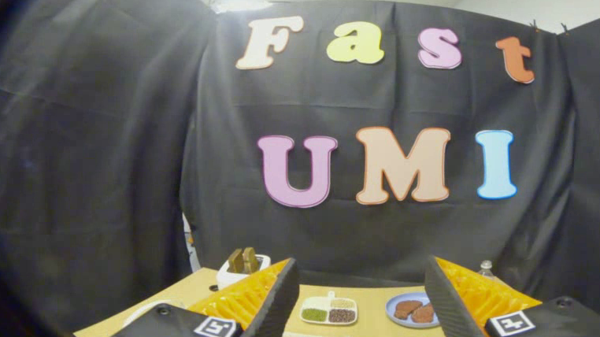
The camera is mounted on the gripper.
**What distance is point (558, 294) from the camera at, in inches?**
Depth: 23.5 inches.

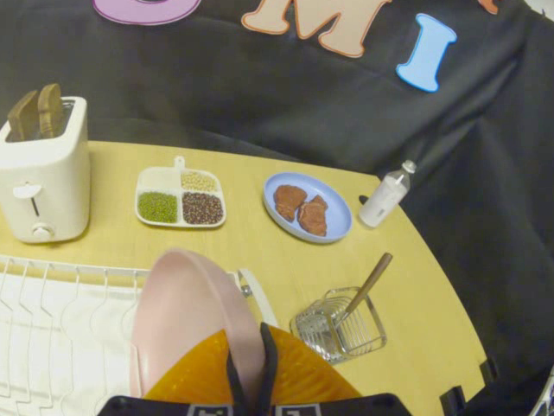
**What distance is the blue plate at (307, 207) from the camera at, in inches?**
Depth: 24.8 inches.

